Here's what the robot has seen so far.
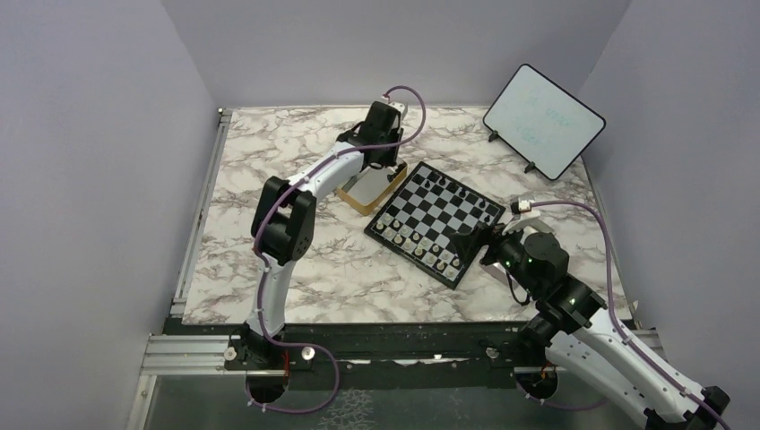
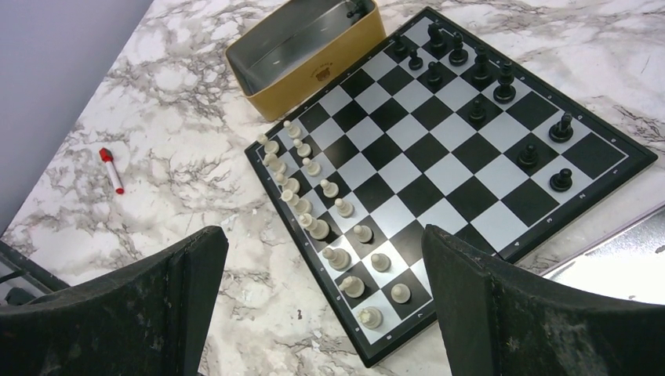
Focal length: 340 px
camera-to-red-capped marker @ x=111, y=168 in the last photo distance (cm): 52.6
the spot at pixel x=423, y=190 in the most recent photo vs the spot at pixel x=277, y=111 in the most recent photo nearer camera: spot at pixel x=423, y=190 in the most recent photo
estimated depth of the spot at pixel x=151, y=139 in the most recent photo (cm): 52.7
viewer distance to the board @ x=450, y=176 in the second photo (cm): 31.3
